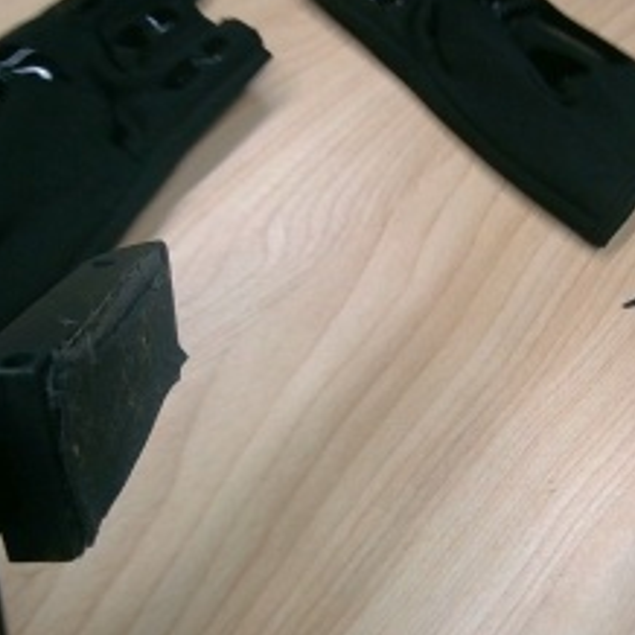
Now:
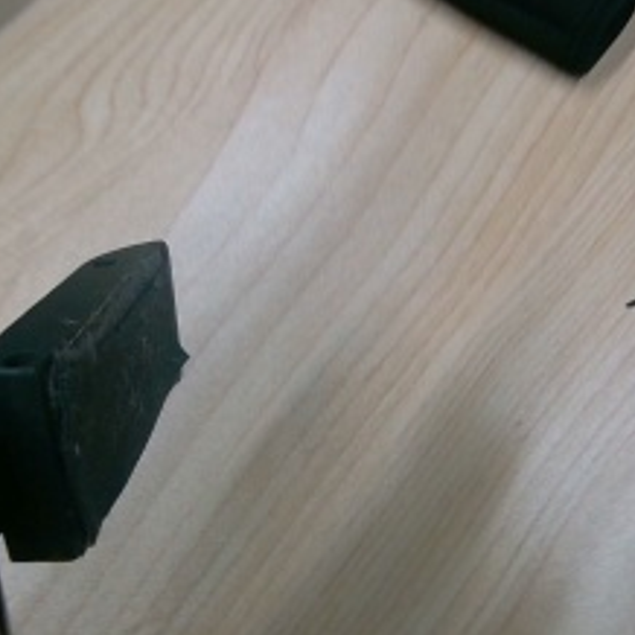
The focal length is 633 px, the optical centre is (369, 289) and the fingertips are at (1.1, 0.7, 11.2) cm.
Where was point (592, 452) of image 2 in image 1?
[597, 503]
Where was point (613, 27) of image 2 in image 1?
[624, 215]
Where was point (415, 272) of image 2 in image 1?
[486, 373]
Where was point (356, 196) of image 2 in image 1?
[450, 318]
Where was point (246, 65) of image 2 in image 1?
[377, 215]
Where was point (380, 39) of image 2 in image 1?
[467, 206]
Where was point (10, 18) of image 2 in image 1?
[217, 165]
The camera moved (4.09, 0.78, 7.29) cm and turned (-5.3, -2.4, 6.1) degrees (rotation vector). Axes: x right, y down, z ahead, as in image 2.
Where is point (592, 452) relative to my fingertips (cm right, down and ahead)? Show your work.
In image 1: (597, 503)
Lens distortion: small
Without the rotation = (597, 503) rotated by (5.3, 2.4, -6.1) degrees = (640, 416)
Shift in x = 640 - 592 = 48 px
Pixels from centre = 640 - 369 = 271 px
Depth = (focal length * move right - pixels from centre * move ahead) / shift = (633 * 4.09 - 271 * 7.29) / 48 = (2588.97 - 1975.59) / 48 = 613.38 / 48 = 12.8 cm
Right of the camera = (x - centre x) * depth / focal length = (592 - 369) * 12.8 / 633 = 4.5 cm
Down from the camera = (y - centre y) * depth / focal length = (452 - 289) * 12.8 / 633 = 3.3 cm
From the fingertips = (right, down, depth) - fingertips = (4.5, 3.3, 12.8) - (1.1, 0.7, 11.2) = (3.4, 2.6, 1.6) cm
Would the fingertips close on that exact spot? no
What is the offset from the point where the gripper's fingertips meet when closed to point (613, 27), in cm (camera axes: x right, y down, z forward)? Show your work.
In image 1: (624, 215)
Lens distortion: small
Without the rotation = (624, 215) rotated by (5.3, 2.4, -6.1) degrees = (647, 124)
Shift in y = 124 - 27 = 97 px
Pixels from centre = 124 - 289 = -165 px
Depth = (focal length * move down - pixels from centre * move ahead) / shift = (633 * 0.78 - (-165) * 7.29) / 97 = (493.74 - (-1202.85)) / 97 = 1696.59 / 97 = 17.5 cm
Right of the camera = (x - centre x) * depth / focal length = (613 - 369) * 17.5 / 633 = 6.7 cm
Down from the camera = (y - centre y) * depth / focal length = (27 - 289) * 17.5 / 633 = -7.2 cm
From the fingertips = (right, down, depth) - fingertips = (6.7, -7.2, 17.5) - (1.1, 0.7, 11.2) = (5.6, -7.9, 6.3) cm
Would the fingertips close on that exact spot? no
